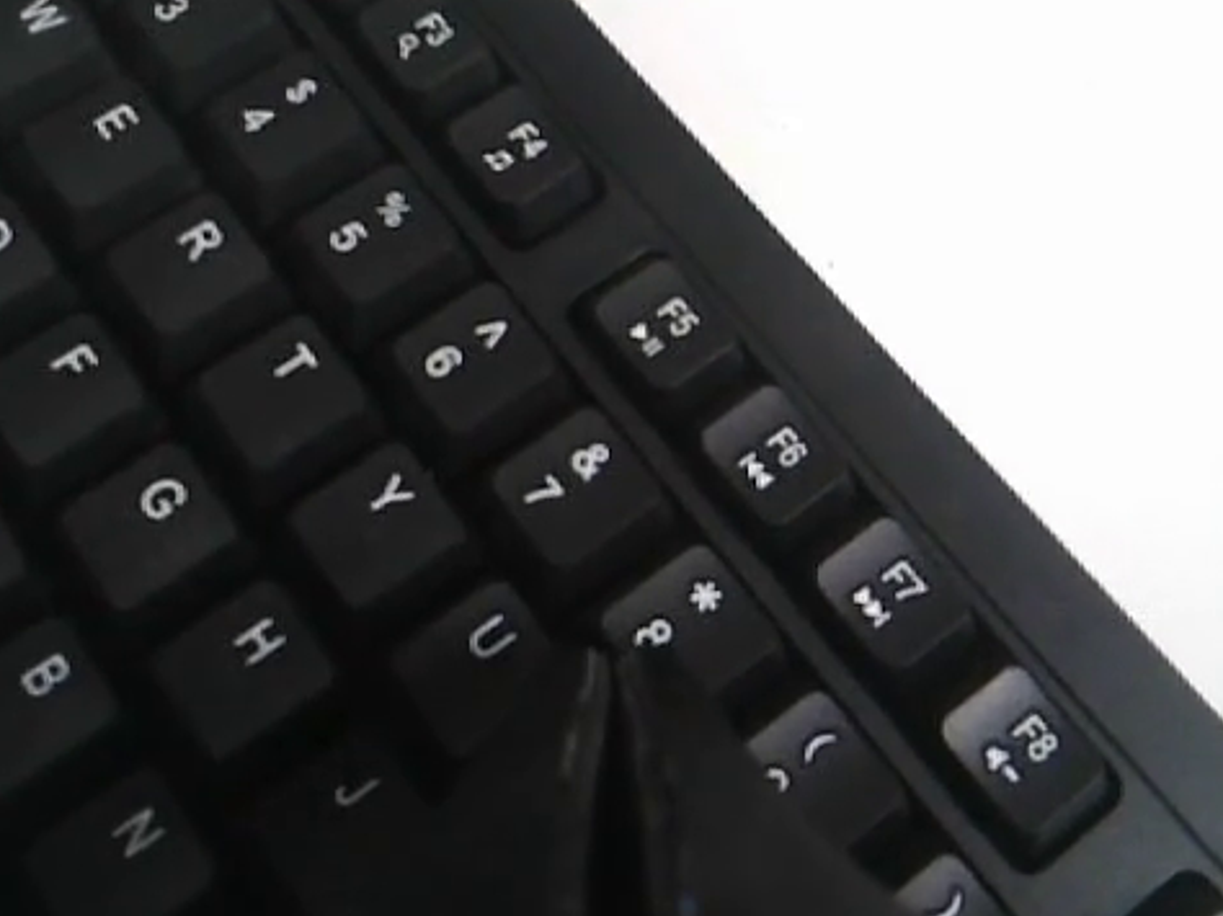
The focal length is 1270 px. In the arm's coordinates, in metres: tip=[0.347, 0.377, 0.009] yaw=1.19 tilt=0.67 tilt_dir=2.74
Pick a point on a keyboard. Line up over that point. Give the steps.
Keyboard: pixel (277, 341)
Going straight down, the gripper lands at: (609, 810)
Error right in the picture ≈ -0.037 m
Error up in the picture ≈ 0.049 m
Picture right, in the arm's axes = (cos(yaw), sin(yaw)) = (cos(1.19), sin(1.19)) = (0.372, 0.928)
Picture up, in the arm's axes = (-sin(yaw), cos(yaw)) = (-0.928, 0.372)
Move = error right * picture right + error up * picture up = -0.037 * (0.372, 0.928) + 0.049 * (-0.928, 0.372) = (-0.059, -0.016) m
Target = tip + move = (0.347, 0.377) + (-0.059, -0.016) = (0.288, 0.361) m
Distance to move = sqrt((-0.059)^2 + (-0.016)^2) = 0.061 m
Already lined up (within 0.02 m)? 0.061 >= 0.02, so no
